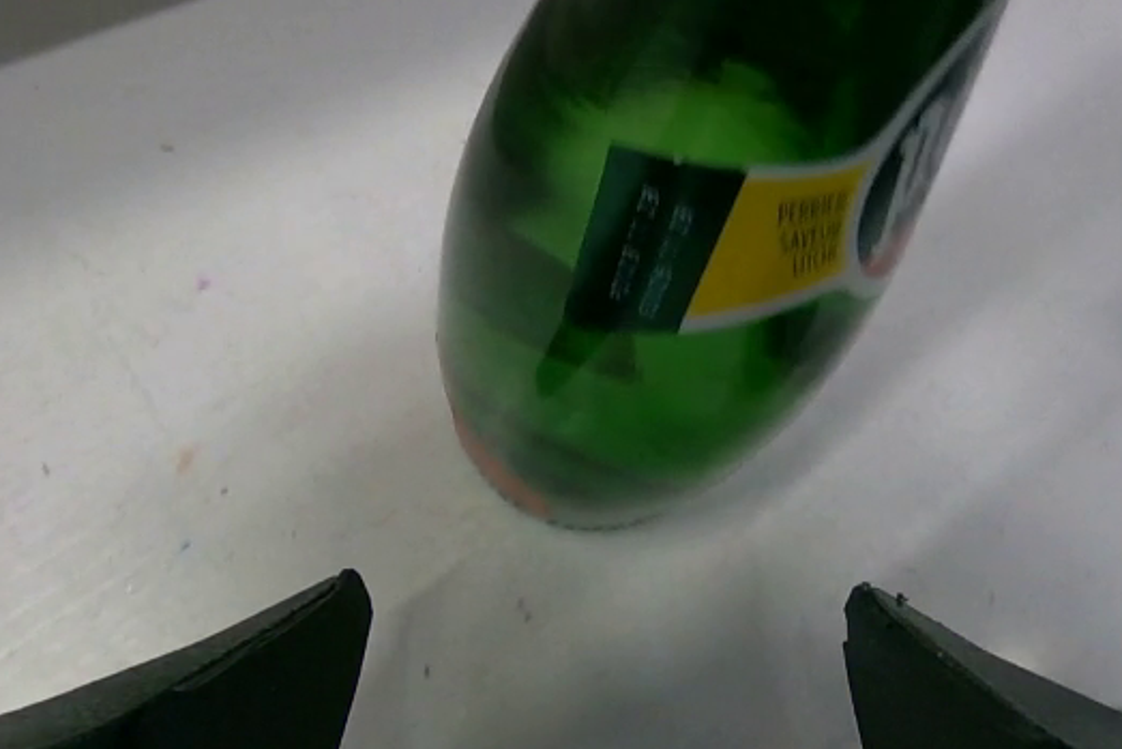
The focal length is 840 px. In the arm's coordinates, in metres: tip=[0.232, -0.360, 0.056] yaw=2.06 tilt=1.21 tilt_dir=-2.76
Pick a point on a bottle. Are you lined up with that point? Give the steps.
Bottle: pixel (704, 157)
Going straight down, the gripper lands at: (562, 634)
Offset right in the picture ≈ -0.009 m, after correcting for the viewing angle (in raw pixels, the point is right of the landing spot)
Offset up in the picture ≈ 0.028 m
Picture right, in the arm's axes = (cos(yaw), sin(yaw)) = (cos(2.06), sin(2.06)) = (-0.470, 0.883)
Picture up, in the arm's axes = (-sin(yaw), cos(yaw)) = (-0.883, -0.470)
Move = offset right × picture right + offset up × picture up = -0.009 × (-0.470, 0.883) + 0.028 × (-0.883, -0.470) = (-0.020, -0.021) m
Goal = tip + move = (0.232, -0.360) + (-0.020, -0.021) = (0.212, -0.381) m
Distance to move = √((-0.020)² + (-0.021)²) = 0.029 m
Lined up (within 0.02 m)? 0.029 ≥ 0.02, so no
